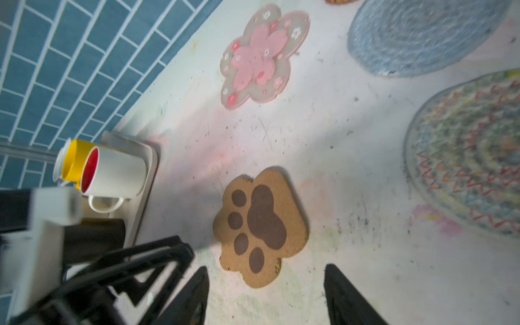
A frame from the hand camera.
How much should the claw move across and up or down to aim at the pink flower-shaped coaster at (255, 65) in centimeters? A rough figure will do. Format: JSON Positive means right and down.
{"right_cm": -1, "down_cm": -9}
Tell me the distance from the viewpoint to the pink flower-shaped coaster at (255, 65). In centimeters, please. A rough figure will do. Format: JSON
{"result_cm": 27}
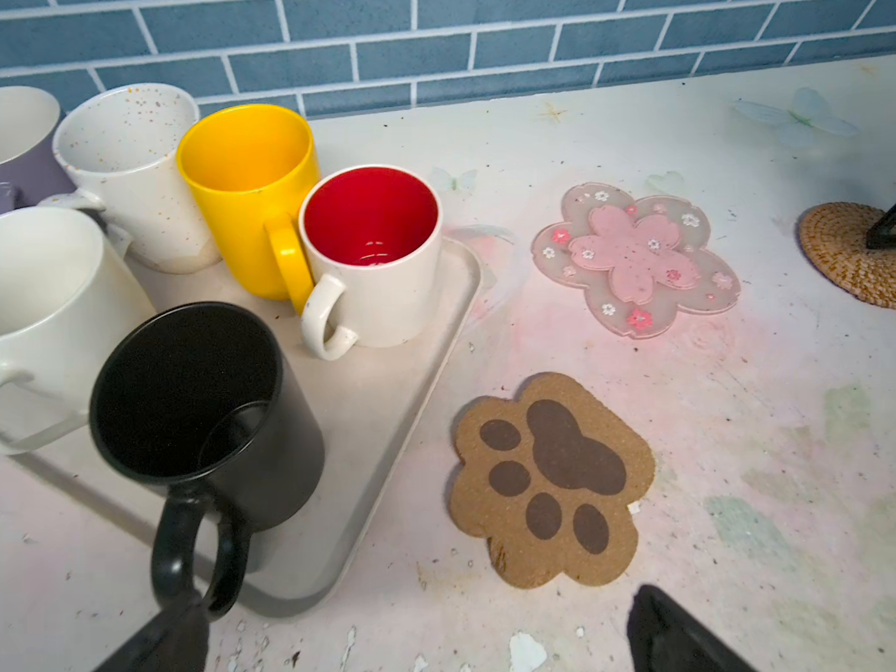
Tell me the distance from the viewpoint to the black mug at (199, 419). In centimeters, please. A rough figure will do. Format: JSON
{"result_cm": 25}
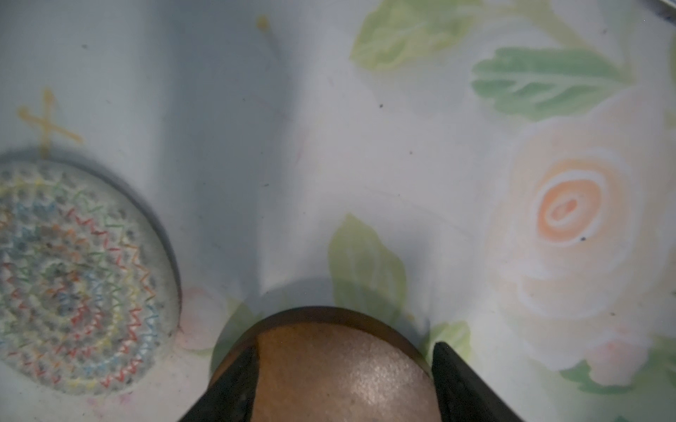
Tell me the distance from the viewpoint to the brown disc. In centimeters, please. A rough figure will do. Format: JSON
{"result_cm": 10}
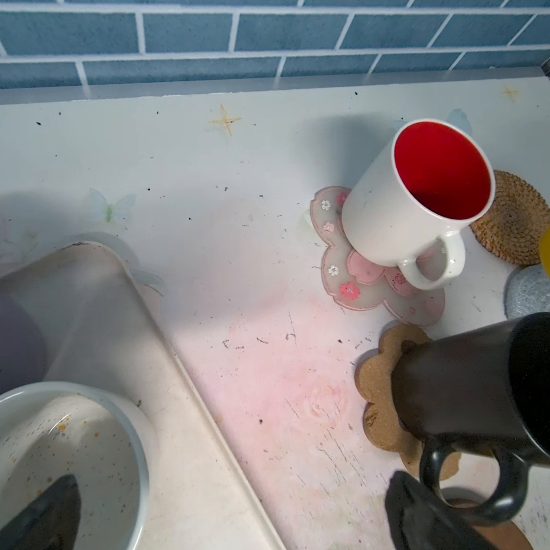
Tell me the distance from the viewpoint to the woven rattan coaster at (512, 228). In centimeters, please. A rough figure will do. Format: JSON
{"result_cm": 34}
